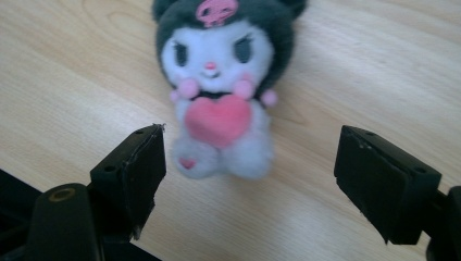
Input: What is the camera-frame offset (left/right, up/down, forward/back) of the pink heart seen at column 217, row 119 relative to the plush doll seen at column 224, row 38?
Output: 0.00 meters to the left, 0.04 meters down, 0.00 meters back
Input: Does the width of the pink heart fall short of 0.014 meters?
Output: no
